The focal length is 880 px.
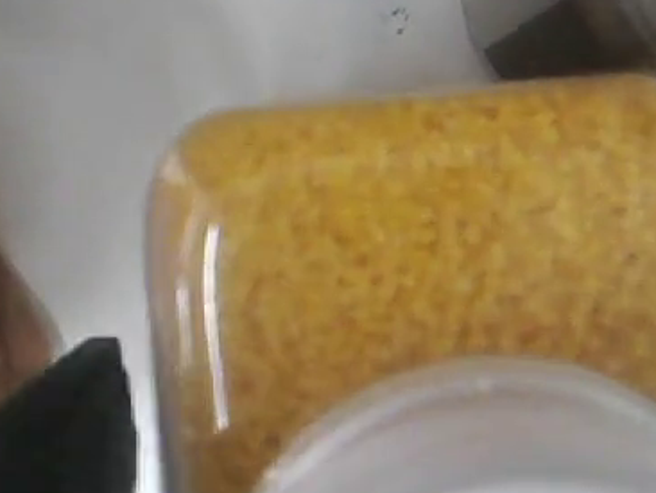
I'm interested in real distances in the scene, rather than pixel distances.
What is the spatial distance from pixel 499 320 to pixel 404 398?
0.01 metres

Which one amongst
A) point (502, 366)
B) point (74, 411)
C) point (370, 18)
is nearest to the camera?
point (502, 366)

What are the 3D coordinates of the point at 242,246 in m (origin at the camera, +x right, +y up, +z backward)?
(-0.007, 0.000, -0.078)

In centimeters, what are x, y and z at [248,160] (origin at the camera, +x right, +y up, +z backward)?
(-0.7, 0.8, -7.8)

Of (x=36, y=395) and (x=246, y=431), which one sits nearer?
(x=246, y=431)

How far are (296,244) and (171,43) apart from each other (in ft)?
0.43

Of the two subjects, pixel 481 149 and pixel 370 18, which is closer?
pixel 481 149

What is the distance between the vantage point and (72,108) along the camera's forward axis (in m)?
0.20

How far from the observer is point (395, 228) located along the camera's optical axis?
7.7 cm

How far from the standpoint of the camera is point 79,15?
19.7 cm

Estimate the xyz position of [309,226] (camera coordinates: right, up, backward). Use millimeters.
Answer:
(-2, 2, -77)

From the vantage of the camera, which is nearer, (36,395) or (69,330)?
(36,395)

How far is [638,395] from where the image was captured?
7.7cm

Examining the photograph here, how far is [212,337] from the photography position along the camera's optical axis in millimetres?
79

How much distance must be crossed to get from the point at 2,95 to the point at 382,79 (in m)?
0.09

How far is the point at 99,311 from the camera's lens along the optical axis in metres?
0.20

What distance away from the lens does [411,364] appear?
0.08 m

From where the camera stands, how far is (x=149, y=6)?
19.6 centimetres

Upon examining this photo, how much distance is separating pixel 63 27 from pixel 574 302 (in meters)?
0.15

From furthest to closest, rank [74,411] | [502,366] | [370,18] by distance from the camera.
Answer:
[370,18], [74,411], [502,366]

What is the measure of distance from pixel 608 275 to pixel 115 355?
2.49 inches

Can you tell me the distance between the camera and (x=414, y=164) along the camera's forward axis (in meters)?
0.08
